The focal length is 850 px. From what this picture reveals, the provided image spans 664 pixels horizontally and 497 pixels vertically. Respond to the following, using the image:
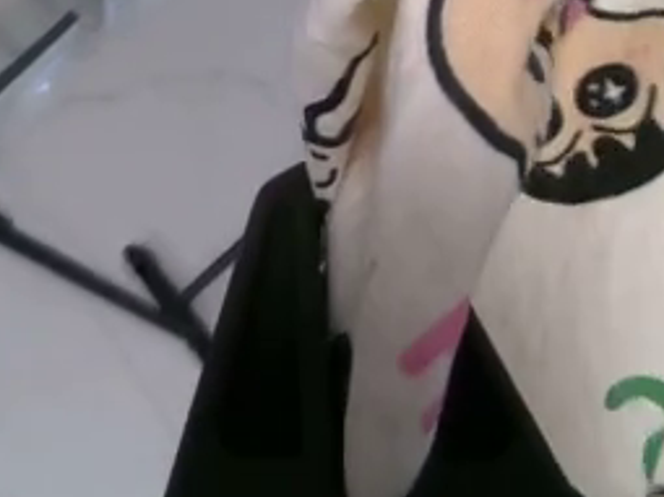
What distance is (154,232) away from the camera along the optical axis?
4.345 ft

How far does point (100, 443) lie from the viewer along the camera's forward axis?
4.013ft

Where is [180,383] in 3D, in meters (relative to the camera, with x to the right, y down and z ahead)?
(-0.220, 0.197, 1.218)

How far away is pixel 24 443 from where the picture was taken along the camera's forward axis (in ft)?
4.121

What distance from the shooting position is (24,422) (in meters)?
1.269

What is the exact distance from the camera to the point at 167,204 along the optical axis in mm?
1336

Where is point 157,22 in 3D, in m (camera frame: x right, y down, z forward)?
(-0.312, -0.405, 1.475)

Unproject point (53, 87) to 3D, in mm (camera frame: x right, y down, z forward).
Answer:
(-510, -295, 1495)

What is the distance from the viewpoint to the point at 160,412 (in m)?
1.213

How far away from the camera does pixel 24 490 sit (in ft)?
4.041

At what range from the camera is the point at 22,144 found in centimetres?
146.7

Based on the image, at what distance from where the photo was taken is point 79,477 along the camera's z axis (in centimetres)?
121.2
